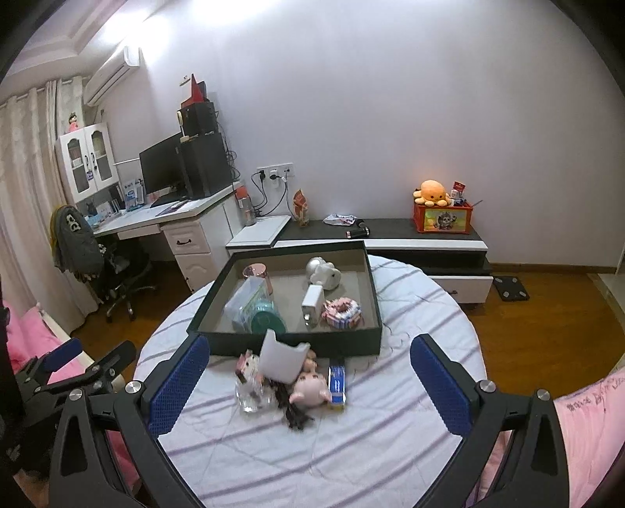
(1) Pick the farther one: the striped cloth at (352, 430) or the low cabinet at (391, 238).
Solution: The low cabinet
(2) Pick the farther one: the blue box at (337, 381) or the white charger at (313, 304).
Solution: The white charger
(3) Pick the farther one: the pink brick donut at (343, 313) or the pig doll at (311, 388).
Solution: The pink brick donut
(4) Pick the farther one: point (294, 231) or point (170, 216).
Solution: Point (294, 231)
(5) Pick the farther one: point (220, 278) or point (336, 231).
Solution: Point (336, 231)
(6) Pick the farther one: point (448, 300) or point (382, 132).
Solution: Point (382, 132)
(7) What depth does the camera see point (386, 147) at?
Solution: 121.4 cm
